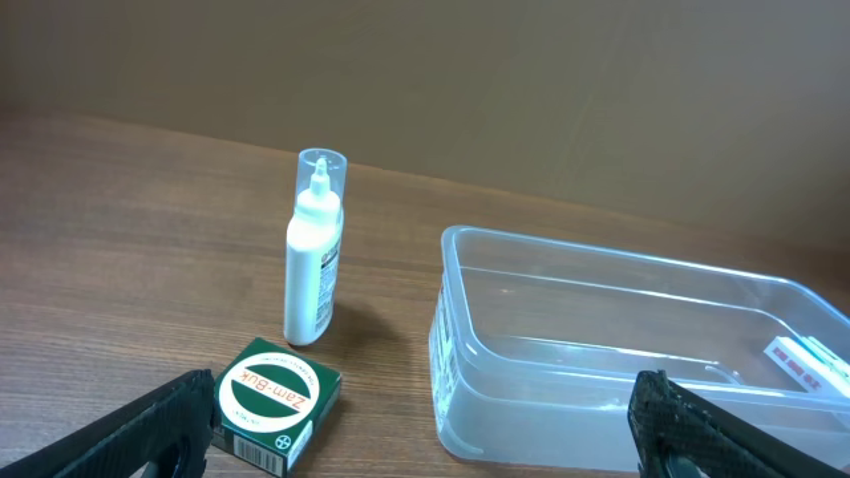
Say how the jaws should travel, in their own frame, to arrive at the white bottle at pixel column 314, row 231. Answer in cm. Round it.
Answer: 7 left, 4 down and 17 forward
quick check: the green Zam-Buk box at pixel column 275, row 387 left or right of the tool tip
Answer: left
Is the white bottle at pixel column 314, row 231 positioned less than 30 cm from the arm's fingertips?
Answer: yes
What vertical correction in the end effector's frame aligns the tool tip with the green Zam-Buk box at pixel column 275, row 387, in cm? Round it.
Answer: 12 down
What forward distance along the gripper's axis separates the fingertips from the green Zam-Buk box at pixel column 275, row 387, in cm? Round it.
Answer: 12
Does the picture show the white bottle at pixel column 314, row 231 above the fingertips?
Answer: yes
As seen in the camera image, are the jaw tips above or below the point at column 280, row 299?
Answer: below
